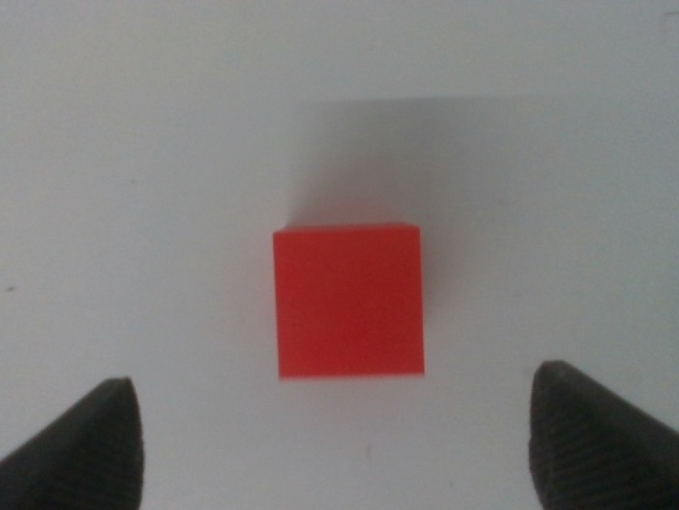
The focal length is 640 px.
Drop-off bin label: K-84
What distance is the red cube at pixel column 348, row 301 from the camera at? I'd estimate 8.2 inches.
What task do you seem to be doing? Probably picking up a block.
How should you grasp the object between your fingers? Line your fingers up with two opposite sides, lower straight down and close gently.
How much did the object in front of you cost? Can't tell from the photo.
What's the depth of the spot at column 596, row 257 in this frame? Roughly 10.1 inches.
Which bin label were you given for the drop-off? K-84
The spot at column 627, row 361 — depth? The depth is 10.1 inches.
